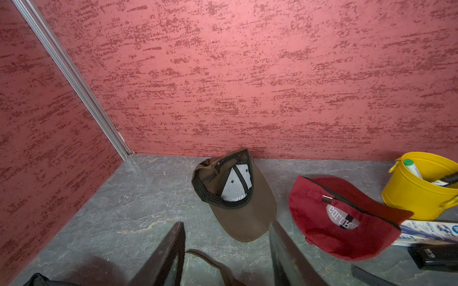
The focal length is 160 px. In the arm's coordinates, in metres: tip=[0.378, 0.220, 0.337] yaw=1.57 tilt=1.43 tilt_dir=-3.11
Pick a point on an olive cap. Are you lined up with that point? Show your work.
Olive cap: pixel (235, 197)
Spot straight below the gripper: below the picture
Gap right in the picture: about -0.037 m
Gap up in the picture: about 0.257 m
Picture right, in the arm's axes = (cos(yaw), sin(yaw)) = (cos(1.57), sin(1.57)) = (0.001, 1.000)
Picture up, in the arm's axes = (-sin(yaw), cos(yaw)) = (-1.000, 0.001)
Move = gap right * picture right + gap up * picture up = -0.037 * (0.001, 1.000) + 0.257 * (-1.000, 0.001) = (-0.257, -0.037) m
Goal = tip + move = (0.378, 0.220) + (-0.257, -0.037) = (0.121, 0.183) m
Distance to move = sqrt((-0.257)^2 + (-0.037)^2) = 0.260 m
Lined up (within 0.02 m)? 0.260 >= 0.02, so no
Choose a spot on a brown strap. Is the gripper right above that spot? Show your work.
Brown strap: pixel (205, 259)
Spot straight below the gripper: below the picture
Gap right in the picture: about -0.115 m
Gap up in the picture: about 0.111 m
Picture right, in the arm's axes = (cos(yaw), sin(yaw)) = (cos(1.57), sin(1.57)) = (0.001, 1.000)
Picture up, in the arm's axes = (-sin(yaw), cos(yaw)) = (-1.000, 0.001)
Move = gap right * picture right + gap up * picture up = -0.115 * (0.001, 1.000) + 0.111 * (-1.000, 0.001) = (-0.111, -0.115) m
Goal = tip + move = (0.378, 0.220) + (-0.111, -0.115) = (0.267, 0.105) m
Distance to move = sqrt((-0.111)^2 + (-0.115)^2) = 0.160 m
Lined up (within 0.02 m)? 0.160 >= 0.02, so no
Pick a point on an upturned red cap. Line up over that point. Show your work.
Upturned red cap: pixel (342, 222)
Spot straight below the gripper: below the picture
Gap right in the picture: about 0.213 m
Gap up in the picture: about 0.161 m
Picture right, in the arm's axes = (cos(yaw), sin(yaw)) = (cos(1.57), sin(1.57)) = (0.001, 1.000)
Picture up, in the arm's axes = (-sin(yaw), cos(yaw)) = (-1.000, 0.001)
Move = gap right * picture right + gap up * picture up = 0.213 * (0.001, 1.000) + 0.161 * (-1.000, 0.001) = (-0.161, 0.213) m
Goal = tip + move = (0.378, 0.220) + (-0.161, 0.213) = (0.217, 0.433) m
Distance to move = sqrt((-0.161)^2 + 0.213^2) = 0.267 m
Lined up before the move (within 0.02 m)? 0.267 >= 0.02, so no
